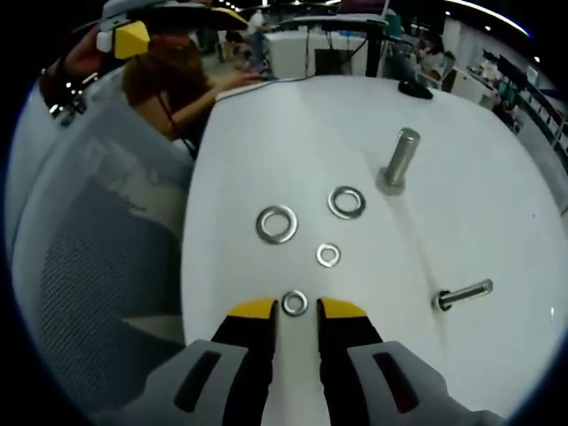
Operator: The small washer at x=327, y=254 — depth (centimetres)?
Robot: The depth is 14.5 cm.
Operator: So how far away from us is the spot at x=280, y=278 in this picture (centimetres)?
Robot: Roughly 13.9 cm.
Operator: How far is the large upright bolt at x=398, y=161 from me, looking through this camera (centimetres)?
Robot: Depth: 14.0 cm.
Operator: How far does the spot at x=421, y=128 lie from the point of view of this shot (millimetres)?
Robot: 233 mm.
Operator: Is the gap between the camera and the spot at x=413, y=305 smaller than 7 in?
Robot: Yes
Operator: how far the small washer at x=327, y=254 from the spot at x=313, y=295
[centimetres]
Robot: Straight line: 3.4 cm.
